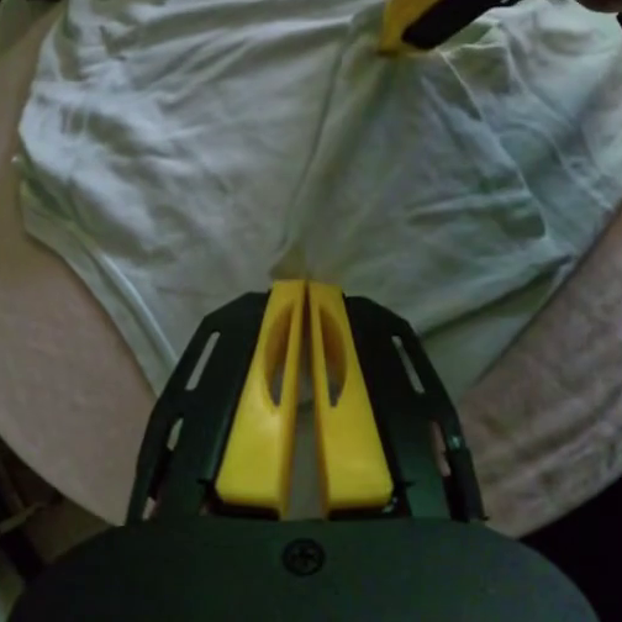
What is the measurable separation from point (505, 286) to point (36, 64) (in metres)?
0.449

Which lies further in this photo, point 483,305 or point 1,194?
point 1,194

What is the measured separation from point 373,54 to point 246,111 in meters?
0.084

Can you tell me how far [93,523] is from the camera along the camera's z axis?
99.2 centimetres

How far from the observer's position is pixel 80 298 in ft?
0.641

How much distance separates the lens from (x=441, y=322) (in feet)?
0.496

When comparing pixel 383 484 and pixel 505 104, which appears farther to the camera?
pixel 505 104

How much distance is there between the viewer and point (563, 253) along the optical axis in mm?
148

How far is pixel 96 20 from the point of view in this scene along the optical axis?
204 mm

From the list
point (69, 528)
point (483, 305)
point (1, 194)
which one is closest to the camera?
point (483, 305)

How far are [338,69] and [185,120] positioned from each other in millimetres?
100

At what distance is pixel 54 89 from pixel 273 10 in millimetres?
189

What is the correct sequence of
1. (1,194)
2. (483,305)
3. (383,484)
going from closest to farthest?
(383,484) → (483,305) → (1,194)

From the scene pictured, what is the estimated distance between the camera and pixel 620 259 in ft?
0.496

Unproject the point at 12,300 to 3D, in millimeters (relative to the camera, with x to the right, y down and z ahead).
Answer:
(-227, -4, 207)

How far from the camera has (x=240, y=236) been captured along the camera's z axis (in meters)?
0.179

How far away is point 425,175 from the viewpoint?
16.1cm

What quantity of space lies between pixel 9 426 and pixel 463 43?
0.420m

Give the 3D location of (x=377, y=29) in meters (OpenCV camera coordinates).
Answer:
(0.041, -0.171, 0.167)

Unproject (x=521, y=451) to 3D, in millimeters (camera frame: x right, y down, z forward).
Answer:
(110, 75, 155)

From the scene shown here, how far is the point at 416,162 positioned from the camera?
0.533 ft

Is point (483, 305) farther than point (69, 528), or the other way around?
point (69, 528)

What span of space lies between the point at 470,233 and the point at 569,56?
159mm
